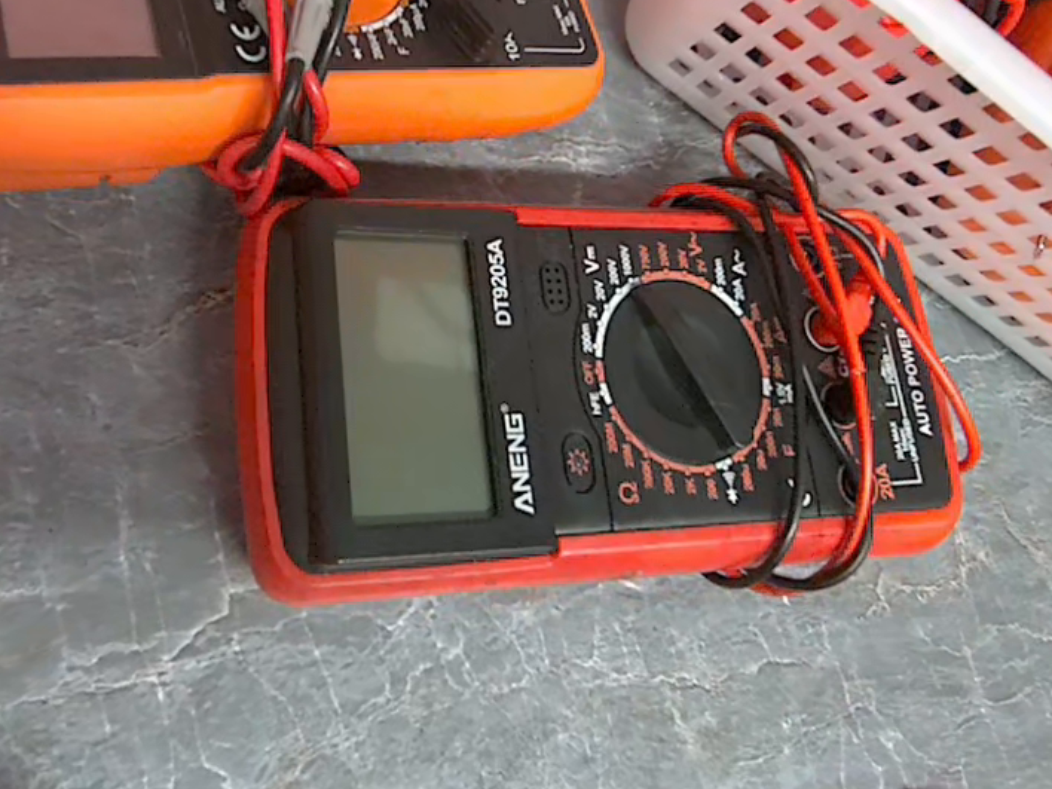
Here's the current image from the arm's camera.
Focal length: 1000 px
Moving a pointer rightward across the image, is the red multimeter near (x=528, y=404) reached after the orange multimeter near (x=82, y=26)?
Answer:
yes
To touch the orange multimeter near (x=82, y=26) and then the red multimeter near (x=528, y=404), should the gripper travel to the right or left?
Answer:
right
